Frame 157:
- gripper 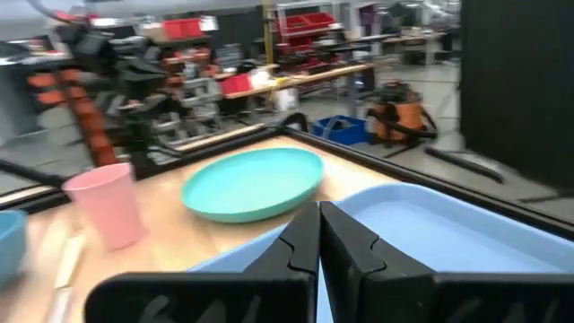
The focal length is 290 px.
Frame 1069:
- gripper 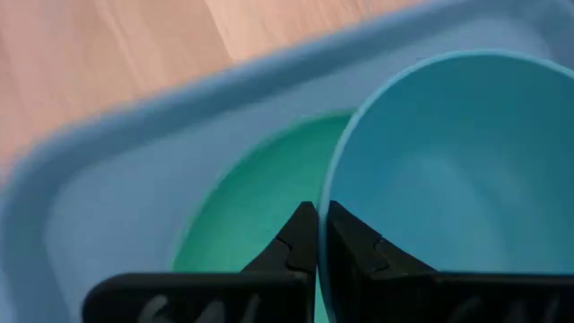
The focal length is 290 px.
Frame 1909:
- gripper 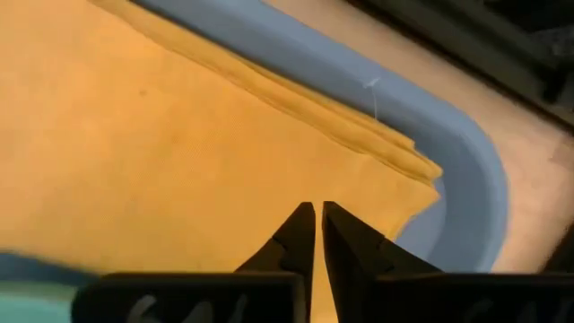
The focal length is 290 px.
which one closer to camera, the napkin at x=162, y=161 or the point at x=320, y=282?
Comparing the napkin at x=162, y=161 with the point at x=320, y=282, the nearer to the camera is the napkin at x=162, y=161.
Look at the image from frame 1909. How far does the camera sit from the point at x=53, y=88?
Seen from the camera, the point at x=53, y=88 lies at a depth of 112 millimeters.
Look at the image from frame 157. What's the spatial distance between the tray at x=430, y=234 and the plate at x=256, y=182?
Taking depth into account, the tray at x=430, y=234 and the plate at x=256, y=182 are 316 millimeters apart.
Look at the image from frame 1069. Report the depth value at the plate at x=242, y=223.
The plate at x=242, y=223 lies at roughly 180 millimeters from the camera.
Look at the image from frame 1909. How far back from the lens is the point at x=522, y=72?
The z-distance from the camera to the point at x=522, y=72 is 132 millimeters.
